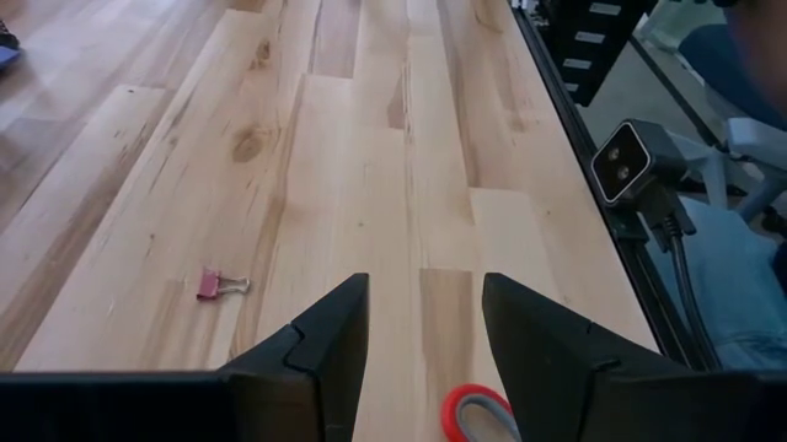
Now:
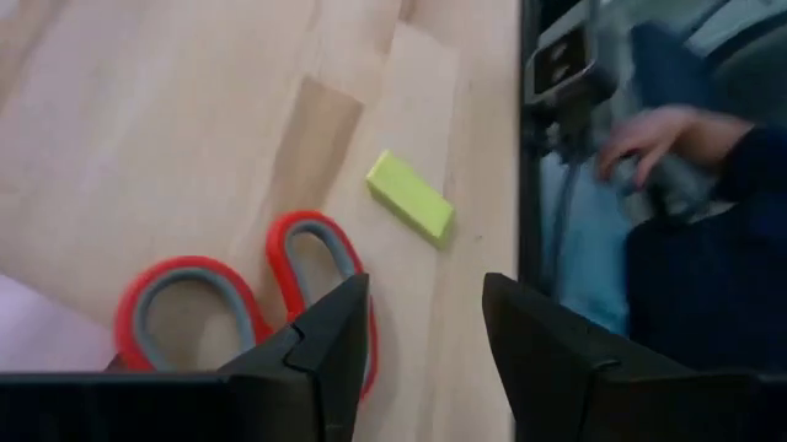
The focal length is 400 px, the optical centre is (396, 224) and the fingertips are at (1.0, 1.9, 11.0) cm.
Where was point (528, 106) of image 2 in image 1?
[607, 207]
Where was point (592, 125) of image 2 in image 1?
[676, 207]
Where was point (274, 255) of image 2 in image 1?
[452, 433]
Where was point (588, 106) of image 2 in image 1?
[664, 192]
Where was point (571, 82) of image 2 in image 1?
[638, 178]
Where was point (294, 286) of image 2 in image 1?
out of view
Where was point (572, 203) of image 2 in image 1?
[694, 280]
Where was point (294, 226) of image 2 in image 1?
[459, 403]
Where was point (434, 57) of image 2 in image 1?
[509, 204]
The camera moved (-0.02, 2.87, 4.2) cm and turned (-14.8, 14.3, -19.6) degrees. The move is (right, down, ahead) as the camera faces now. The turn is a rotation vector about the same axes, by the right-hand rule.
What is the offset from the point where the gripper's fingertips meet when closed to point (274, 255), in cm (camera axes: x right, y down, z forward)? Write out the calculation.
Match in image 1: (452, 433)
Lens distortion: small
With the camera's turn undone = (452, 433) rotated by (14.8, -14.3, 19.6) degrees = (301, 308)
Parallax in y = 308 - 255 = 53 px
Pixels from centre = 308 - 224 = 84 px
Depth = (focal length * move down - pixels from centre * move ahead) / parallax = (400 * 2.87 - 84 * 4.2) / 53 = (1148 - 352.8) / 53 = 795.2 / 53 = 15.0 cm
Right of the camera = (x - centre x) * depth / focal length = (274 - 396) * 15.0 / 400 = -4.6 cm
Down from the camera = (y - centre y) * depth / focal length = (255 - 224) * 15.0 / 400 = 1.2 cm
From the fingertips = (right, down, depth) - fingertips = (-4.6, 1.2, 15.0) - (1.0, 1.9, 11.0) = (-5.6, -0.7, 4.0) cm
Between the fingers? no
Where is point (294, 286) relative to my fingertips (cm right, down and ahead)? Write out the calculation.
Match in image 1: out of view, so can't triangulate
Estimated depth ≈ 14.0 cm
Right of the camera = (x - centre x) * depth / focal length = (294 - 396) * 14.0 / 400 = -3.6 cm
Down from the camera = (y - centre y) * depth / focal length = (286 - 224) * 14.0 / 400 = 2.2 cm
From the fingertips = (right, down, depth) - fingertips = (-3.6, 2.2, 14.0) - (1.0, 1.9, 11.0) = (-4.6, 0.3, 3.0) cm
Between the fingers? no
